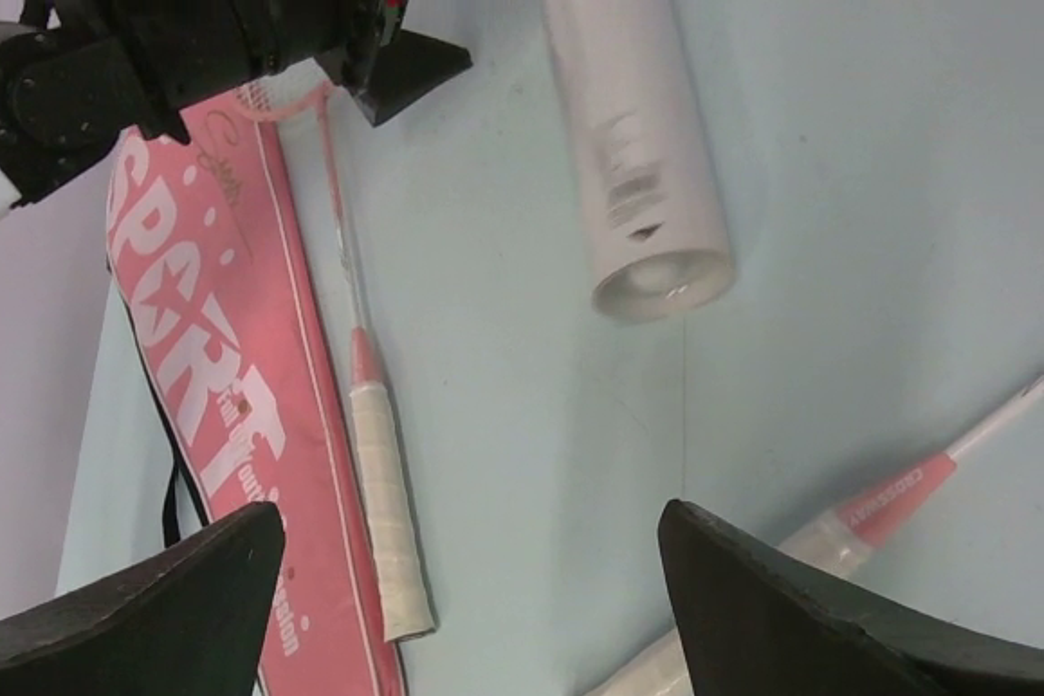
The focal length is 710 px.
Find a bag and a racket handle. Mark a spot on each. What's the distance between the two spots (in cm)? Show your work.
Bag: at (208, 262), depth ≈ 60.6 cm
Racket handle: at (404, 599), depth ≈ 40.8 cm
Gap in the image plane ≈ 31.0 cm
Depth gap = 60.6 - 40.8 = 19.8 cm
Total distance = √(gap in the image plane² + depth gap²) = √(31.0² + 19.8²) = 36.8 cm
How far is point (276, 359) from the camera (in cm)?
53.0
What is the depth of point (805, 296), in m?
0.32
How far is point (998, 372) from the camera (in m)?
0.27
